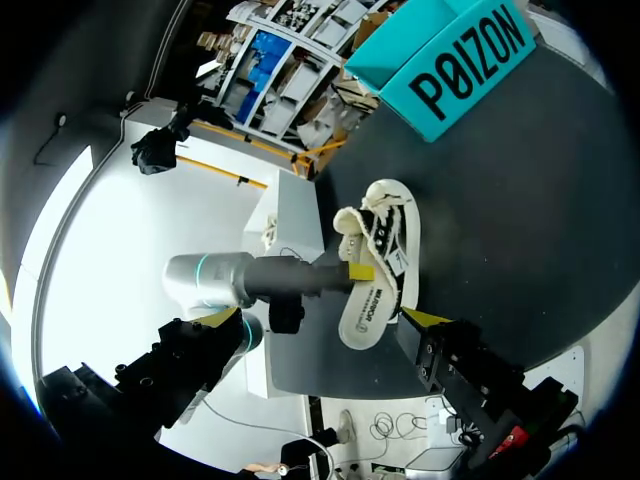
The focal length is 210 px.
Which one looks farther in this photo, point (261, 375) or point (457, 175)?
point (261, 375)

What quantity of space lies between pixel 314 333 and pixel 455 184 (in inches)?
18.33

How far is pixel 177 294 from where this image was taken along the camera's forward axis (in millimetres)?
319

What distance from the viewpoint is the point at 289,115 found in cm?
203.8

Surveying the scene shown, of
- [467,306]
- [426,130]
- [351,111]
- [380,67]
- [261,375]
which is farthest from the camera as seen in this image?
[351,111]

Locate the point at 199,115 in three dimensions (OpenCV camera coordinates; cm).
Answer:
(-121.9, -121.9, 158.8)

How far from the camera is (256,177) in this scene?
89.26 inches

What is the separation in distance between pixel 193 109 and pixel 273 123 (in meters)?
0.927

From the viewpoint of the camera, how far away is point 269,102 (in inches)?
75.17

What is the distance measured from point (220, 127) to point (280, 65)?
886 millimetres

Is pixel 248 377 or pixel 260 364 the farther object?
pixel 248 377

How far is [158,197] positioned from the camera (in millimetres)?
1467

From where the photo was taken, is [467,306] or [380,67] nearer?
[467,306]

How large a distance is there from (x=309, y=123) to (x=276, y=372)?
2.516 meters

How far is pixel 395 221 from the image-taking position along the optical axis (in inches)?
12.57

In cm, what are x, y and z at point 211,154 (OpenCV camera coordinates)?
(-121.2, -91.4, 197.1)

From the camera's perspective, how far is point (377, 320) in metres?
0.265

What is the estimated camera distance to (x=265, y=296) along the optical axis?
29.4 cm

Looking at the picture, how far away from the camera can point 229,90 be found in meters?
1.897

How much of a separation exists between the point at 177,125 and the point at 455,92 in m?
2.128

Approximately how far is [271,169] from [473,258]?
2.340m

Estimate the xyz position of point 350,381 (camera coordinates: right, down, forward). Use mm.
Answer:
(59, 296, 359)

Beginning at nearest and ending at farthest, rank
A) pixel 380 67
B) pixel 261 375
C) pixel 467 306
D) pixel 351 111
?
1. pixel 467 306
2. pixel 380 67
3. pixel 261 375
4. pixel 351 111
